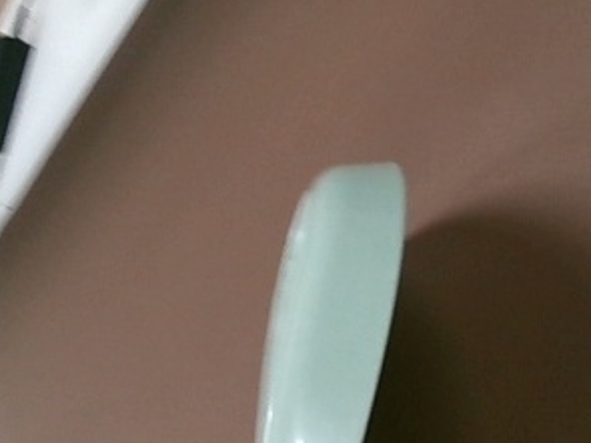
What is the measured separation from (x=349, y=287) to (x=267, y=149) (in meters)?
0.23

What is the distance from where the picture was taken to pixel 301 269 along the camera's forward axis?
19.3cm

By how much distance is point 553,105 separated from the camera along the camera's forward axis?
265 millimetres

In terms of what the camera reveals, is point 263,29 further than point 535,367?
Yes

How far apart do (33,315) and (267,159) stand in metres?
0.29

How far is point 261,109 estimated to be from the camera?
0.41 m

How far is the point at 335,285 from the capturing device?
0.588 feet

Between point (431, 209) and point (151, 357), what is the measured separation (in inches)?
8.41

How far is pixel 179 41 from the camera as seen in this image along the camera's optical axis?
50.7 centimetres

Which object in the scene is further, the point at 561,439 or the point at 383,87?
the point at 383,87

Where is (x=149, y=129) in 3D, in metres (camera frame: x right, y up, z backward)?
(-0.092, 0.058, -0.511)

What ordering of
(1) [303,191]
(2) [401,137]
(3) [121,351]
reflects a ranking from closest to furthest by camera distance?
(2) [401,137] < (1) [303,191] < (3) [121,351]

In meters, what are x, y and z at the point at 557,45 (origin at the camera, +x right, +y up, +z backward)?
(0.092, 0.062, -0.270)

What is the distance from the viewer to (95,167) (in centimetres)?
56.9

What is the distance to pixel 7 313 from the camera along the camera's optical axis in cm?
64.0

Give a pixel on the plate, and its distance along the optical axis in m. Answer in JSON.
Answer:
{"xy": [329, 361], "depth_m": 0.168}

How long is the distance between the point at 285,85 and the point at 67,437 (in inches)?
10.72

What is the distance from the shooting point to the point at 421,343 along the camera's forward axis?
28.1 cm
